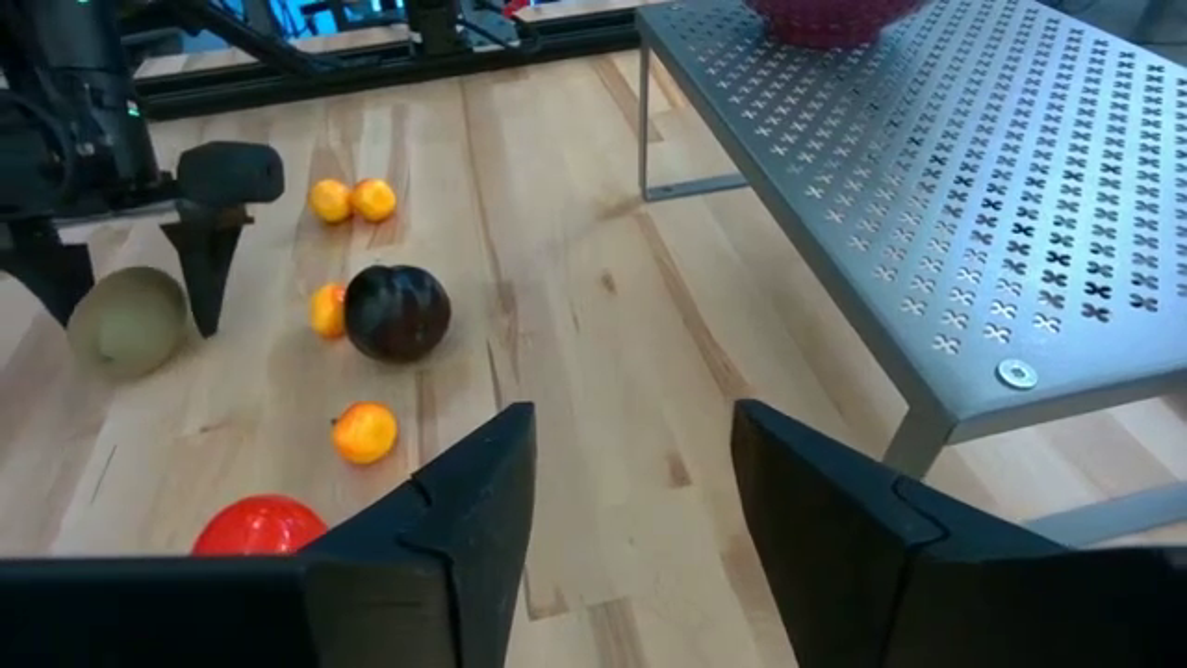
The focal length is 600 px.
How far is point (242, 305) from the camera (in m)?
0.411
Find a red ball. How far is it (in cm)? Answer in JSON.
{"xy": [266, 526], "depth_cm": 24.8}
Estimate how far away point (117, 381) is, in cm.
36.6
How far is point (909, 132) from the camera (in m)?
0.255
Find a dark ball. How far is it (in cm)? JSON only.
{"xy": [397, 299], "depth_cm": 32.9}
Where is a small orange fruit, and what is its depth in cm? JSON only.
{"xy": [364, 427], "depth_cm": 30.3}
